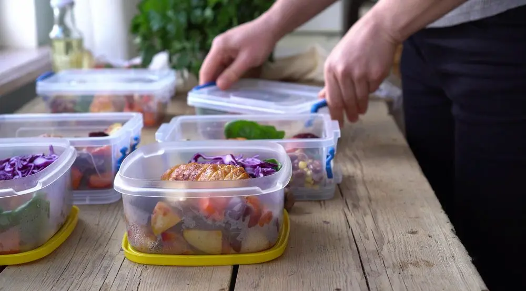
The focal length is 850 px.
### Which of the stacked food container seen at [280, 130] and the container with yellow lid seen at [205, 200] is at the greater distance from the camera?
The stacked food container

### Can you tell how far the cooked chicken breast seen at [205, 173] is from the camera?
77.9 centimeters

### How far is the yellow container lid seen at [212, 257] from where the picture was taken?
76.2 centimeters

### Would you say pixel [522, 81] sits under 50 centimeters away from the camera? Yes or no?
No

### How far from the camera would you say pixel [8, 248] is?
77.5 centimeters

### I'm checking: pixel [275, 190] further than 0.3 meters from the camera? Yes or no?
Yes

